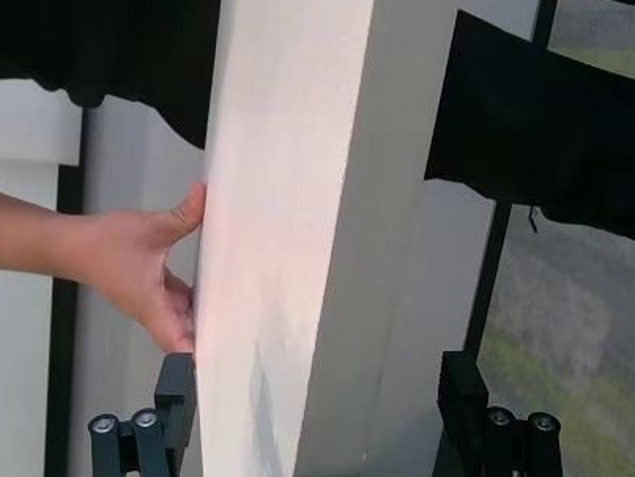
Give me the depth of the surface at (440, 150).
0.640 m
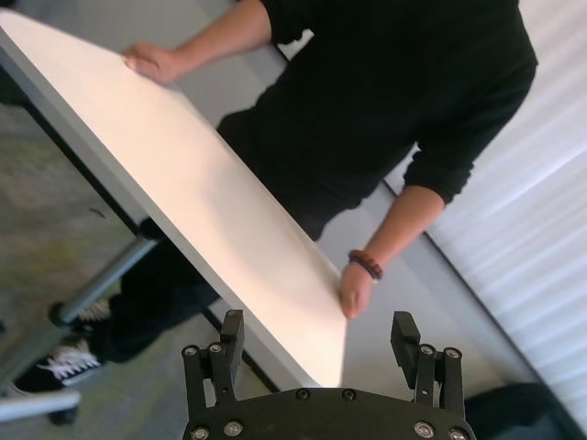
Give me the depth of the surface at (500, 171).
1.362 m
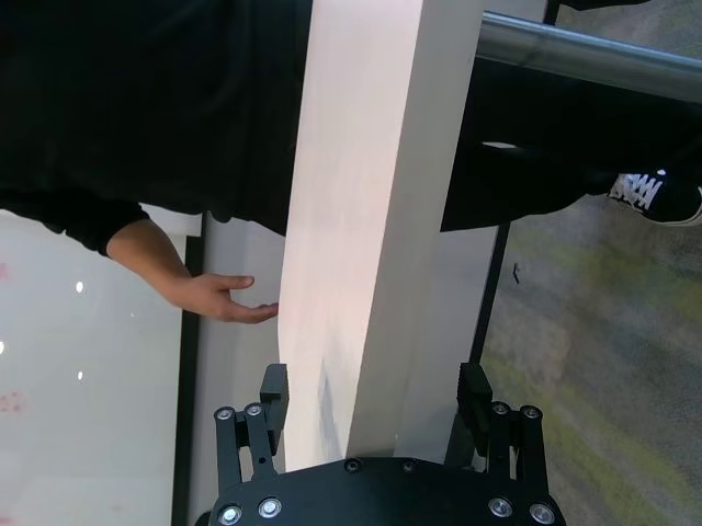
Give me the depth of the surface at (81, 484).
1.488 m
